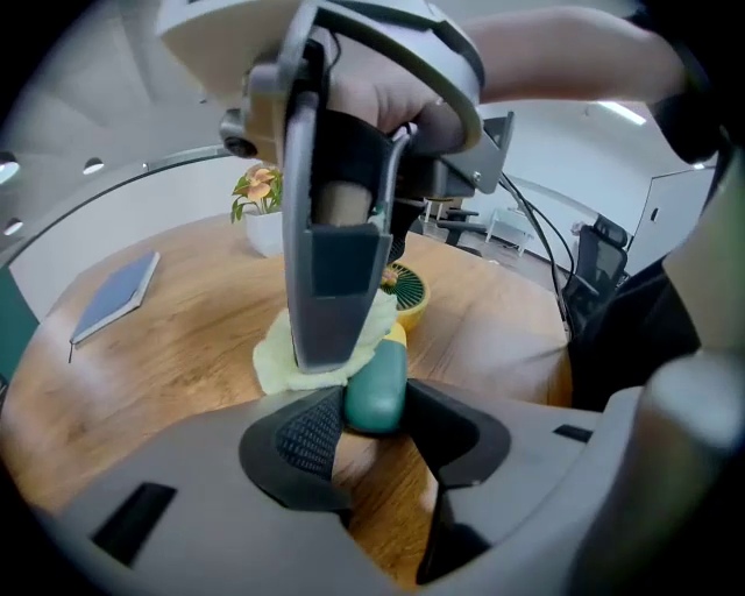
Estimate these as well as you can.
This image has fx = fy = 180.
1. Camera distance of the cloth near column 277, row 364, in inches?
The cloth near column 277, row 364 sits about 3.8 inches away.
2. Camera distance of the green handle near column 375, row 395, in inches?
The green handle near column 375, row 395 sits about 3.2 inches away.
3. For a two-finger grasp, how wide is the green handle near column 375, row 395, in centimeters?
I'd say 2.9 centimeters.
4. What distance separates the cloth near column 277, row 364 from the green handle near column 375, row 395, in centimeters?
Somewhere around 6.2 centimeters.
